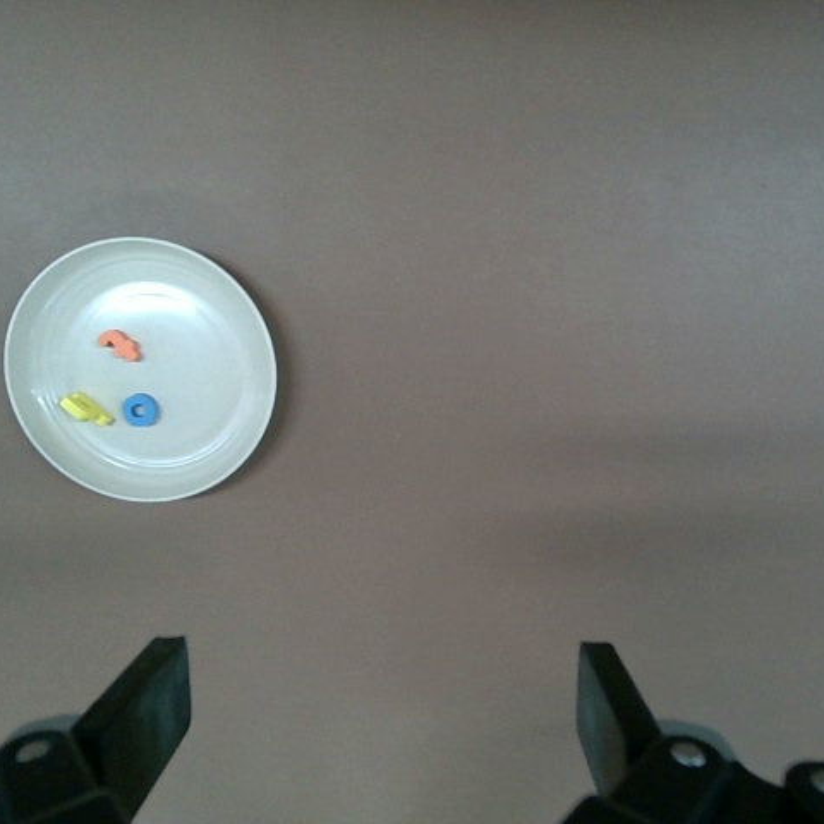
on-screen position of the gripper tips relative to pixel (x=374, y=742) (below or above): above
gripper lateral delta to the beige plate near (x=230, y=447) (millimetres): left: 142
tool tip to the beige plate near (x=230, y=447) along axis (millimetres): 352
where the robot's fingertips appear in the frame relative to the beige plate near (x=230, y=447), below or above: below
